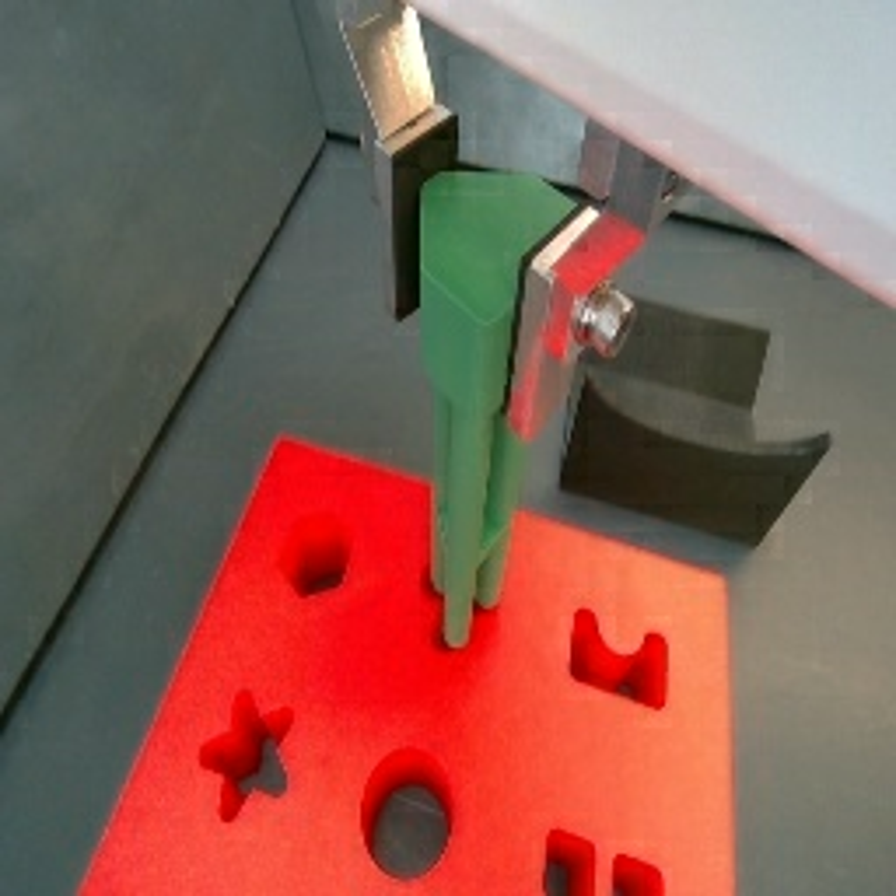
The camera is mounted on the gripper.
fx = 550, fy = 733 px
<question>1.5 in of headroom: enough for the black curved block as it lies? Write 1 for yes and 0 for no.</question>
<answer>0</answer>
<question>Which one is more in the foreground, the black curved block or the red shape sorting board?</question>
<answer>red shape sorting board</answer>
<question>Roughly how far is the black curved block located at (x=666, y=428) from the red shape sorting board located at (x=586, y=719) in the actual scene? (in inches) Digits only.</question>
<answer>4.9</answer>
